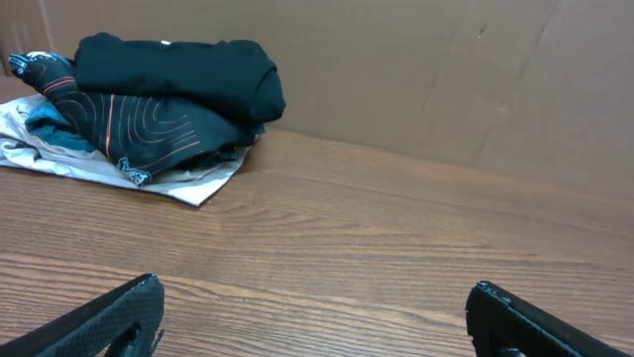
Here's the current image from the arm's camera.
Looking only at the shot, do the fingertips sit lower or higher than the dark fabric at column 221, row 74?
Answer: Lower.
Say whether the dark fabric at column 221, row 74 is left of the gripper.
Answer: Yep.
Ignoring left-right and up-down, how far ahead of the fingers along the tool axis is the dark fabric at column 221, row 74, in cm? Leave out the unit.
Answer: 32
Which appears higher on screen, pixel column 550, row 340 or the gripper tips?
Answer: The gripper tips.
